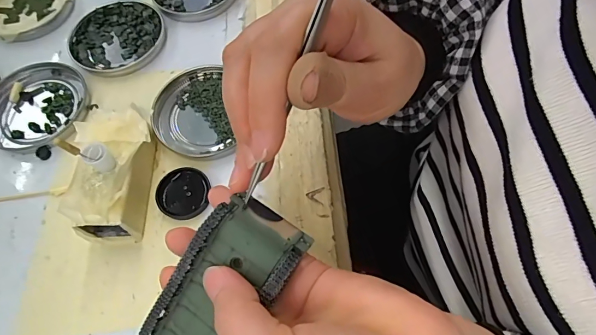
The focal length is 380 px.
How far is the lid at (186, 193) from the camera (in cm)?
25.7
